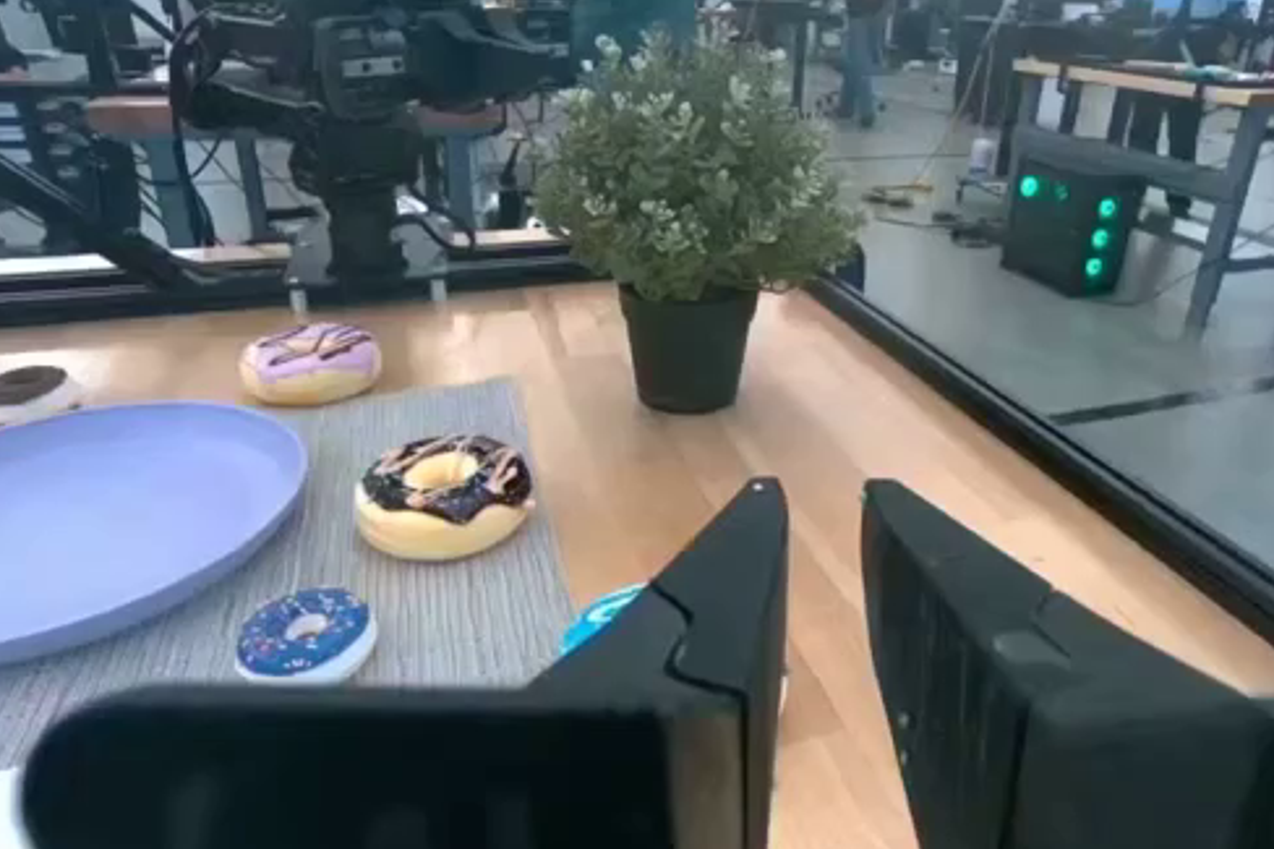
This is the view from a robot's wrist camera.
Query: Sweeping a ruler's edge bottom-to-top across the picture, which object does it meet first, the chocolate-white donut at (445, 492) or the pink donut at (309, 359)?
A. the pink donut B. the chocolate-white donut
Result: B
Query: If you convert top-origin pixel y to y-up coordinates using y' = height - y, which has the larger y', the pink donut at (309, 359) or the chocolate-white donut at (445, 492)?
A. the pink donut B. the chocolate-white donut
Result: A
